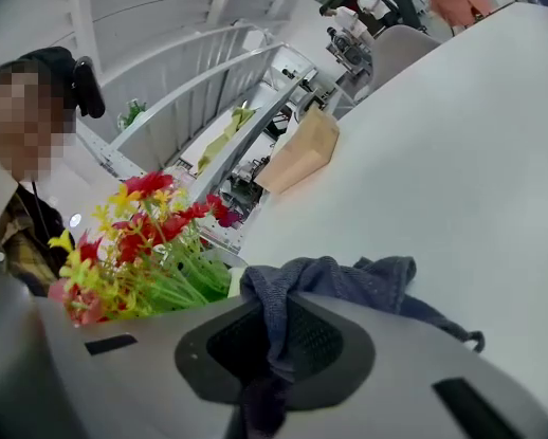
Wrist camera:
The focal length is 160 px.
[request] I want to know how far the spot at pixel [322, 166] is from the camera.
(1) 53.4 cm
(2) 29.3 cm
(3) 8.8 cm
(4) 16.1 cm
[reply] 2
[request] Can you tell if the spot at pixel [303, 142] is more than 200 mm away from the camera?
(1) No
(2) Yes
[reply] 2
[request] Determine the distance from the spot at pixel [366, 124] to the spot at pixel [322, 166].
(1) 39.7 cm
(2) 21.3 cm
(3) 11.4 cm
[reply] 3
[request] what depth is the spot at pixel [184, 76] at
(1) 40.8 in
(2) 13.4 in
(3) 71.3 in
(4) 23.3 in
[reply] 1
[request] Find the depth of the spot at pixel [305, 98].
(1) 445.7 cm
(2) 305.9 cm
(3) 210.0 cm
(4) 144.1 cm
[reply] 4
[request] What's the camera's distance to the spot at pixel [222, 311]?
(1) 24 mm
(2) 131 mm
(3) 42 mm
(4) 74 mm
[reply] 4
